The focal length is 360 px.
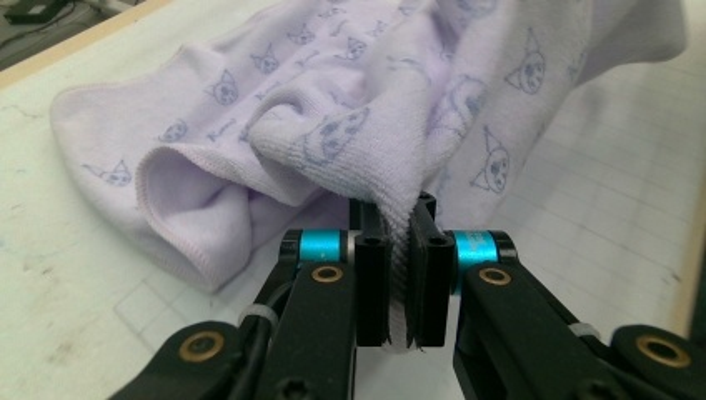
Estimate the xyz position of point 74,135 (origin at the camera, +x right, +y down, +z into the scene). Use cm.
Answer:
(-21.6, -5.0, 27.8)

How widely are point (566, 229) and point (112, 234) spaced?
0.918 feet

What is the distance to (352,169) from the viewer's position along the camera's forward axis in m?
0.11

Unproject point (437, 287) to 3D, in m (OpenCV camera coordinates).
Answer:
(0.018, 0.019, 0.080)

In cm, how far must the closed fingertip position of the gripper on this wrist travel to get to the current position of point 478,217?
5.1

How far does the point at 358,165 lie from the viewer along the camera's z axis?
106 millimetres

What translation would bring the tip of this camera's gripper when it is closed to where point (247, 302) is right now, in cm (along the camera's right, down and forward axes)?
(-6.7, 4.8, 8.3)

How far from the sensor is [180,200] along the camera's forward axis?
20.1 centimetres

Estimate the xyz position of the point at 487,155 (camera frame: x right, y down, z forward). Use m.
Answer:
(0.053, -0.018, 0.143)

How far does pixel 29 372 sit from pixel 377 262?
207 mm

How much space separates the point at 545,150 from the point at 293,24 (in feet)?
0.81

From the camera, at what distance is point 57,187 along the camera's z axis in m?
0.25

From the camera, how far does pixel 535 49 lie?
0.15m

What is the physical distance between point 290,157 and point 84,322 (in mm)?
161

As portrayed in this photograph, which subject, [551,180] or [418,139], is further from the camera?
[551,180]

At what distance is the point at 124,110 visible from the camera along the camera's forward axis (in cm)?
29.3

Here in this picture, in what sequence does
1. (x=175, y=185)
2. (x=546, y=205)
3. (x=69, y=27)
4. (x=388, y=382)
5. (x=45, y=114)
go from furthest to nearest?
(x=69, y=27) → (x=45, y=114) → (x=546, y=205) → (x=175, y=185) → (x=388, y=382)

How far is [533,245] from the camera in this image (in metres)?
0.21

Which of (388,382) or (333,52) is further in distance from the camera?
(333,52)

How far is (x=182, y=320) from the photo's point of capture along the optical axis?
0.629ft

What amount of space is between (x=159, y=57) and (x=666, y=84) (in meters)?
0.44

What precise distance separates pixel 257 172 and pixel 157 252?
100 millimetres

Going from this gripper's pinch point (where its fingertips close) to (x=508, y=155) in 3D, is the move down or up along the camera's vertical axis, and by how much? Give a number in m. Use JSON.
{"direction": "up", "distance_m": 0.025}

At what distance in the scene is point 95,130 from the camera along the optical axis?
11.02 inches

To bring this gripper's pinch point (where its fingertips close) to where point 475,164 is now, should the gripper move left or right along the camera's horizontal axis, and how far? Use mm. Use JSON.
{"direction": "right", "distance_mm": 38}

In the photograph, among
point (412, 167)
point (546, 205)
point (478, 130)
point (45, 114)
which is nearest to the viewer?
point (412, 167)
